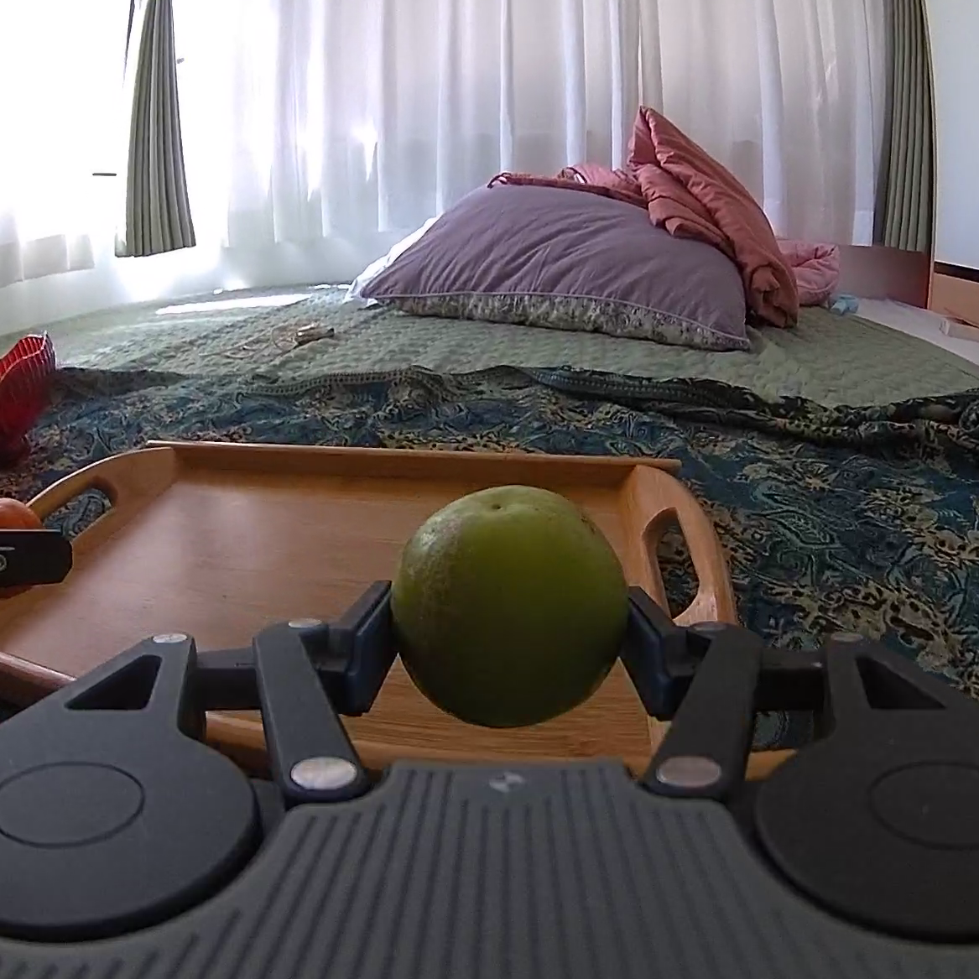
Real-world size check: is the green fruit @ (509,596) or the purple pillow @ (528,255) larger?
the purple pillow
In the wrist camera image, which vertical direction is the purple pillow @ (528,255) from the wooden tray @ (216,543)? Reply with down or up.
up
Where is the purple pillow @ (528,255) relative to the wooden tray @ (216,543) in the image, left or right?
right
